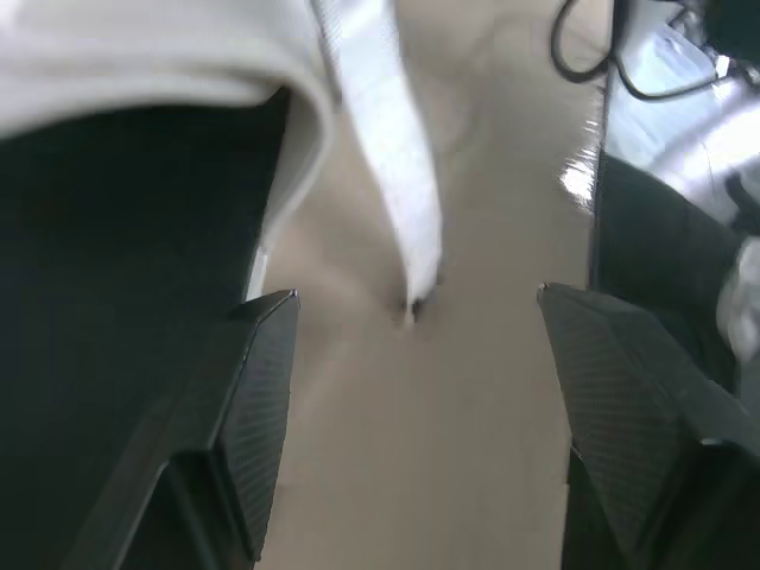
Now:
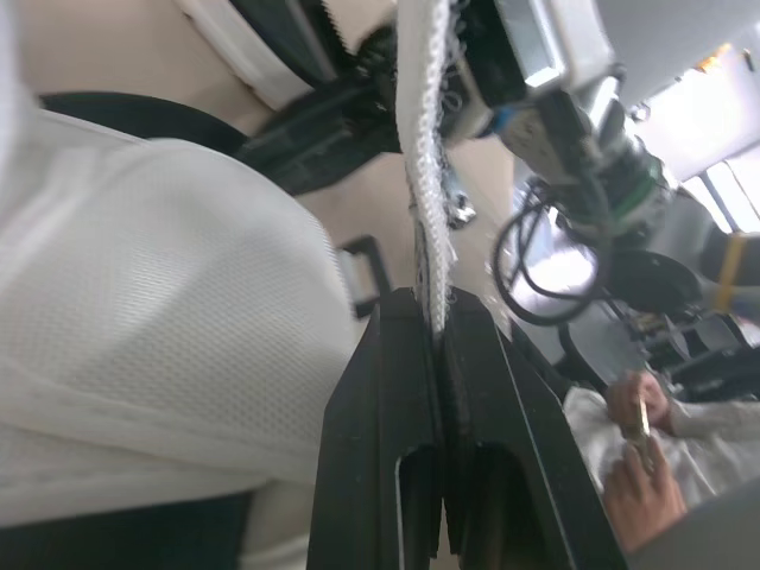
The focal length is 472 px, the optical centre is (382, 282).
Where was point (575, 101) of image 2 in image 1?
out of view
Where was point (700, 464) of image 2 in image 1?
out of view
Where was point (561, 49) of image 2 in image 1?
out of view
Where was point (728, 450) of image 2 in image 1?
out of view
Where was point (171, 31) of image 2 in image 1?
out of view
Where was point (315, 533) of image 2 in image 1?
on the gripper
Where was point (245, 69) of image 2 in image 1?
out of view
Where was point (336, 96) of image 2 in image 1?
out of view
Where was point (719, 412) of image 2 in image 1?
out of view
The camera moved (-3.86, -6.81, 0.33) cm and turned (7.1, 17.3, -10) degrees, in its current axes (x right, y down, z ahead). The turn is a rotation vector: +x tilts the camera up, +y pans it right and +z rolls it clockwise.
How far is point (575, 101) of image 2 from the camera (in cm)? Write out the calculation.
Match in image 1: out of view, so can't triangulate
Estimated depth ≈ 14.7 cm
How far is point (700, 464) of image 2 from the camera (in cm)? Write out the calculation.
Match in image 1: out of view, so can't triangulate
Estimated depth ≈ 88.3 cm
